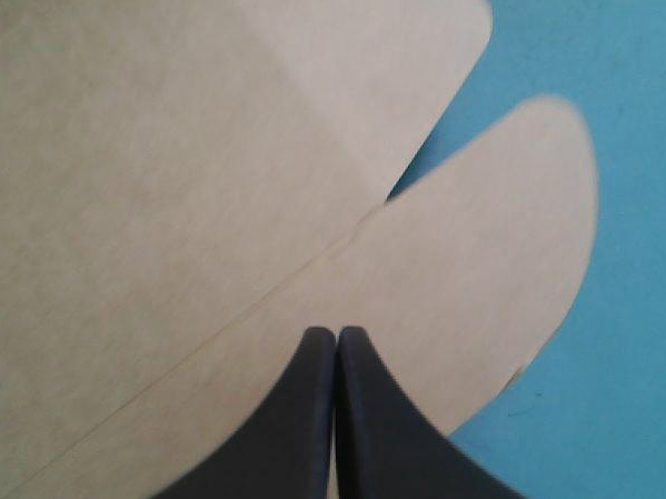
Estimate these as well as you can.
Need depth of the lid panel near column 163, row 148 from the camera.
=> 11.9 inches or so.
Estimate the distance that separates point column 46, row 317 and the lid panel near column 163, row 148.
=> About 4.2 inches.
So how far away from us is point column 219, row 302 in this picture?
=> Somewhere near 11.5 inches.
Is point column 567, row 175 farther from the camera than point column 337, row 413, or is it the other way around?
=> Point column 567, row 175 is the more distant one.
